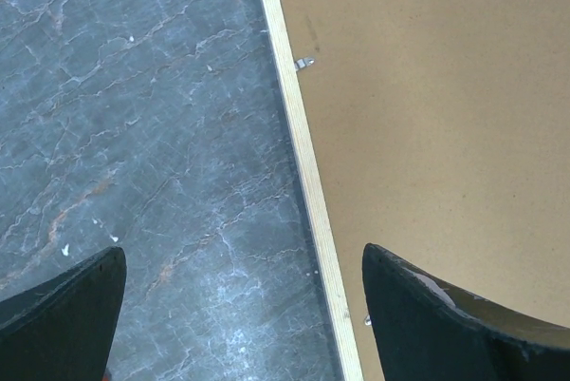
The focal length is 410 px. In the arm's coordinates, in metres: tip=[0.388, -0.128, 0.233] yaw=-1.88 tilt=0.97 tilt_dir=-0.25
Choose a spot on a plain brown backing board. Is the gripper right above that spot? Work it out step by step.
Plain brown backing board: at (470, 85)
Going straight down, the gripper lands at: (263, 246)
Offset right in the picture ≈ 0.181 m
Offset up in the picture ≈ 0.139 m
Picture right, in the arm's axes = (cos(yaw), sin(yaw)) = (cos(-1.88), sin(-1.88)) = (-0.304, -0.953)
Picture up, in the arm's axes = (-sin(yaw), cos(yaw)) = (0.953, -0.304)
Move = offset right × picture right + offset up × picture up = 0.181 × (-0.304, -0.953) + 0.139 × (0.953, -0.304) = (0.077, -0.215) m
Goal = tip + move = (0.388, -0.128) + (0.077, -0.215) = (0.465, -0.343) m
Distance to move = √(0.077² + (-0.215)²) = 0.228 m
Lined up (within 0.02 m)? 0.228 ≥ 0.02, so no
